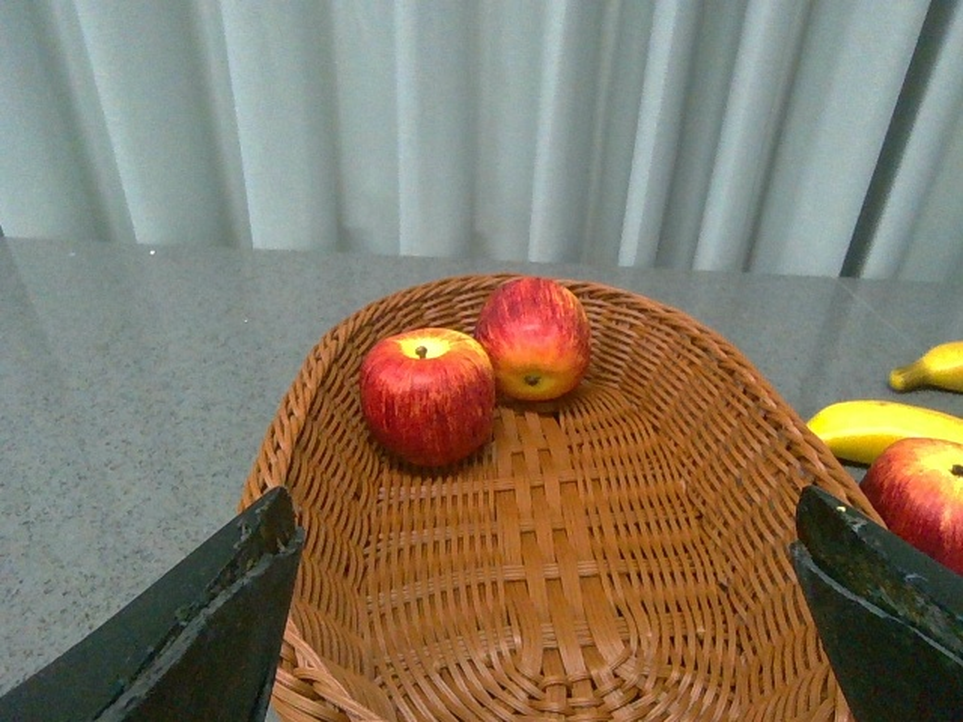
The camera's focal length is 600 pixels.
I need the distance between the fingertips and the basket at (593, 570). Answer: 186 millimetres in a straight line.
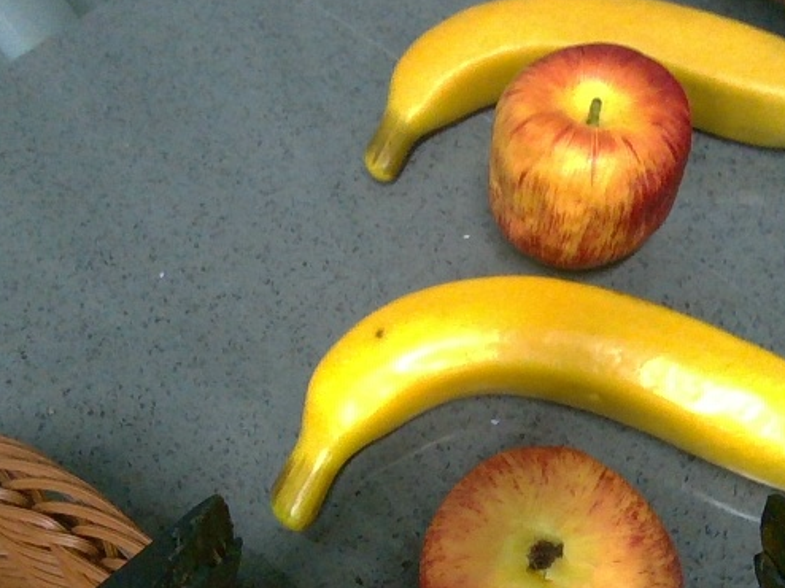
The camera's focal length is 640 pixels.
I need the distance between the fingertips and the basket at (19, 537). Answer: 144 millimetres in a straight line.
